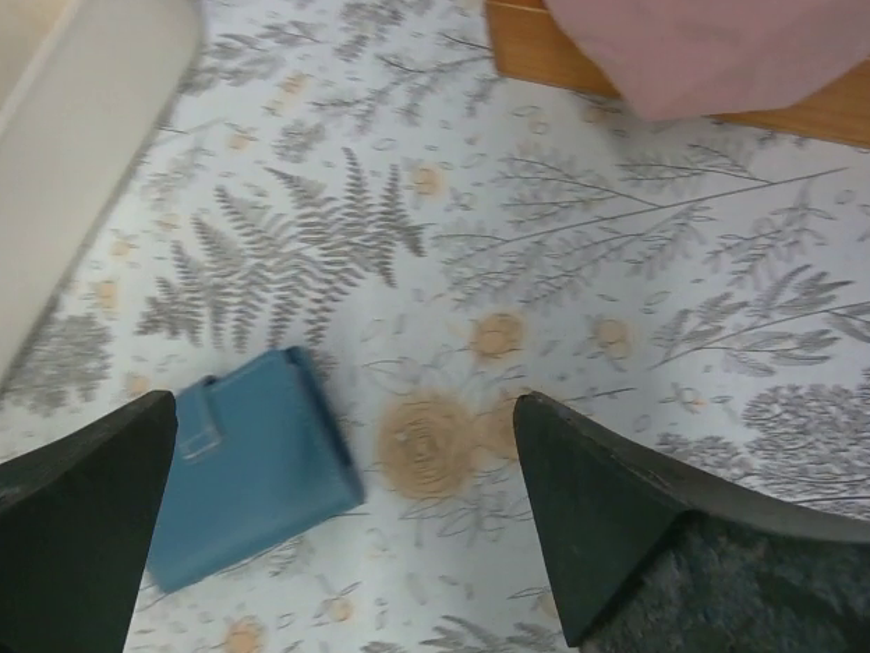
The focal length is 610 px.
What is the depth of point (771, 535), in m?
0.063
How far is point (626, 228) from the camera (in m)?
0.248
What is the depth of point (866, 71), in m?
0.193
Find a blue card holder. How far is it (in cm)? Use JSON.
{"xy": [261, 473], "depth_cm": 25.5}
